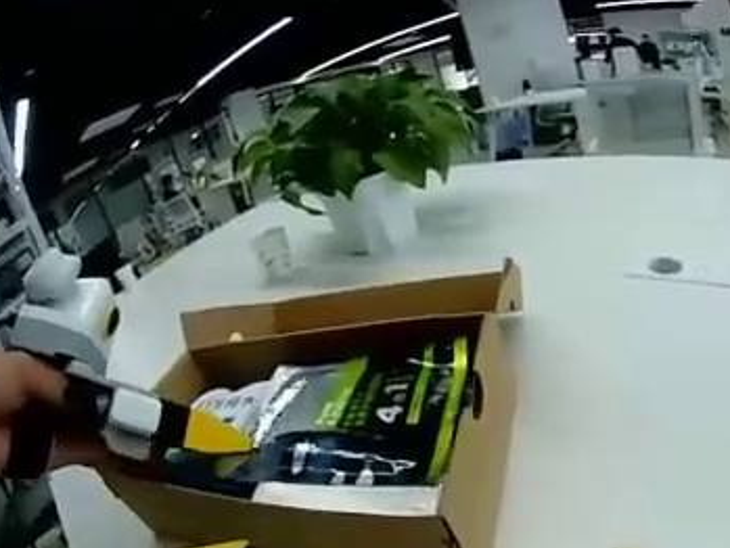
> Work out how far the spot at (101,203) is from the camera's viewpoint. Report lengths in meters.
It's roughly 5.43 meters from the lens.
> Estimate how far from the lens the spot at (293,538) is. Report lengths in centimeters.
Somewhere near 21 centimeters.
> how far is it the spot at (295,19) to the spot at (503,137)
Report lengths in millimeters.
The distance is about 3126 millimeters.
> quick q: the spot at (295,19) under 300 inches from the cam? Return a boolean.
true
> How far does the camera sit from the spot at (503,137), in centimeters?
The spot at (503,137) sits about 414 centimeters away.
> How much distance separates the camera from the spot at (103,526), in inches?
Maybe 13 inches.
